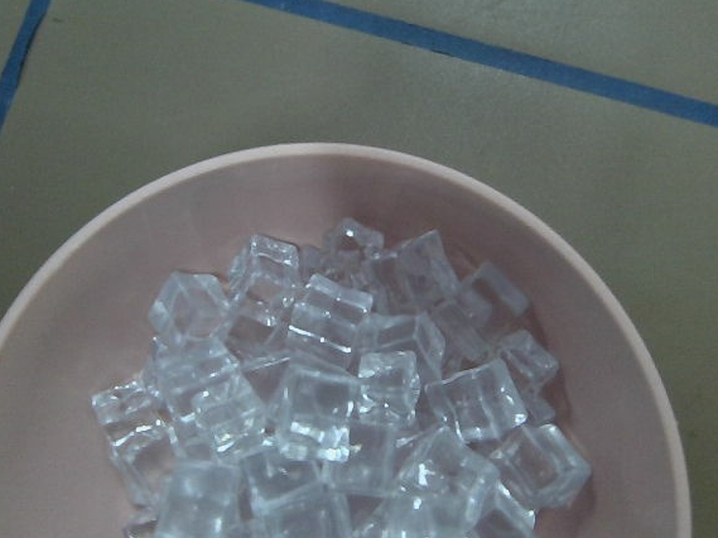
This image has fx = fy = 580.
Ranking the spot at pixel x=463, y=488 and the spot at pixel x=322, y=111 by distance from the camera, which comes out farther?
The spot at pixel x=322, y=111, I'd say.
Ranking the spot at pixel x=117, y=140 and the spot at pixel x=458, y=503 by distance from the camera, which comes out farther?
The spot at pixel x=117, y=140, I'd say.
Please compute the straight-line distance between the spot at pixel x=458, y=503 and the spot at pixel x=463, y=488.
5 mm or so.
